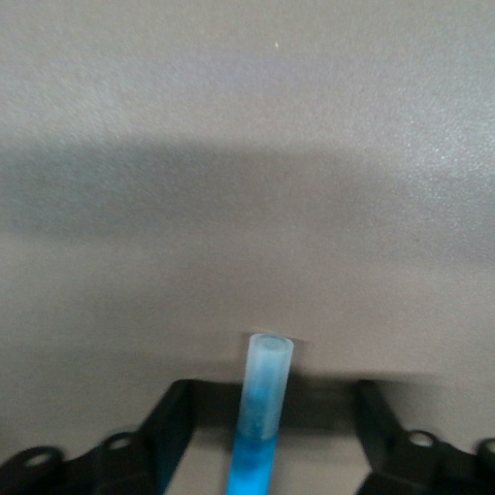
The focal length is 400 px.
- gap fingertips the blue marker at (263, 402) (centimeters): 2.4
